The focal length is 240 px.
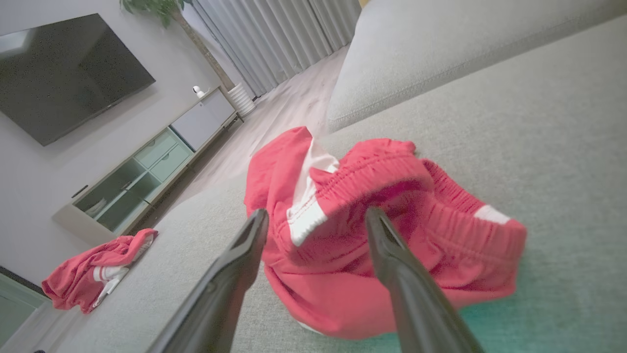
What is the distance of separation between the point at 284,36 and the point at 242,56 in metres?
0.729

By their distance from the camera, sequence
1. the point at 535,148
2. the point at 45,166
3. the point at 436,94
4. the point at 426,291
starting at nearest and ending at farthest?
1. the point at 426,291
2. the point at 535,148
3. the point at 436,94
4. the point at 45,166

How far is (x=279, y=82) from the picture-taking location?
3751 millimetres

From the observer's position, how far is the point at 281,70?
3621 millimetres

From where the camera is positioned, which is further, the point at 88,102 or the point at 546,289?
the point at 88,102

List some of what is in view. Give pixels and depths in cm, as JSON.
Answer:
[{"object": "low cabinet", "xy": [147, 176], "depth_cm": 195.7}, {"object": "garment", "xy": [441, 230], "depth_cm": 11.7}, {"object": "dark screen", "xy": [63, 74], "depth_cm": 177.6}]

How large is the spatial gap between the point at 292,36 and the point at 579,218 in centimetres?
389.5

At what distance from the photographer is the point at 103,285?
40.6 centimetres

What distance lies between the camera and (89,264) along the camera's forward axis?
0.394m

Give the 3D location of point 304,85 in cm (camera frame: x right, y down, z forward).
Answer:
(-10.8, -125.4, 272.6)

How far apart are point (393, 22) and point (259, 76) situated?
343.6cm

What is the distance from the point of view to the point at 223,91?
112.52 inches

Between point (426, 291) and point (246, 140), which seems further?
point (246, 140)

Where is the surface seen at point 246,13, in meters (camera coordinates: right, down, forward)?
(-0.917, -2.475, 3.206)

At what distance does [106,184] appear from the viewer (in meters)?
1.755

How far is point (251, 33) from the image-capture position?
3367 mm

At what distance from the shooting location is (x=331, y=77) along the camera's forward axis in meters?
2.297

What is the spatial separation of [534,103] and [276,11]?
3.828 meters
